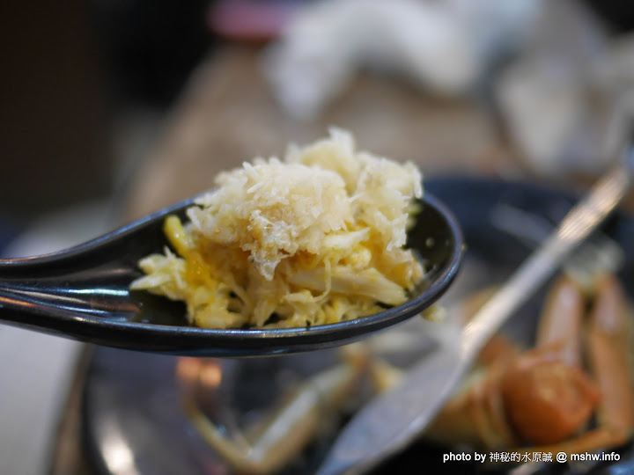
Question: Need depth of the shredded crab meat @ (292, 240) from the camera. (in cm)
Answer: 13.3 centimetres

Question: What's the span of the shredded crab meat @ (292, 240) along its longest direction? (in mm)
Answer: 58 millimetres

